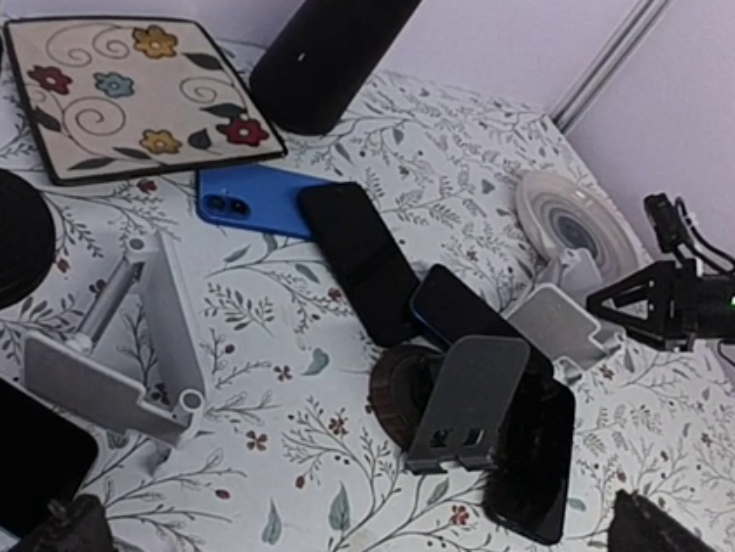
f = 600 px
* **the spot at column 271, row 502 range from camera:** 0.326 m
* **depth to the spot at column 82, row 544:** 0.087 m
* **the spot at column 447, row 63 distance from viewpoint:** 0.761 m
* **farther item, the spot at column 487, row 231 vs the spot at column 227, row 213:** the spot at column 487, row 231
